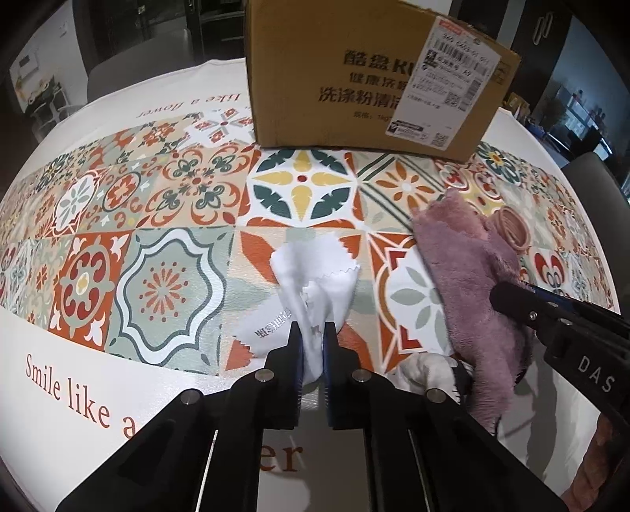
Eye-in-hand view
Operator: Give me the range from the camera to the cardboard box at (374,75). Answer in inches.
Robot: Close to 5.3 in.
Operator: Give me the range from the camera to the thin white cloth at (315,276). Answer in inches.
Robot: Close to 5.6 in.
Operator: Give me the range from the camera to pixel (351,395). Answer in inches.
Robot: Close to 2.9 in.
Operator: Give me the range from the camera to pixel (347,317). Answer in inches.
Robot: Close to 5.4 in.
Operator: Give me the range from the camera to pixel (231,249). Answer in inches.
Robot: Close to 6.0 in.
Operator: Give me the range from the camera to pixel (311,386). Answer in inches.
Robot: Close to 4.7 in.
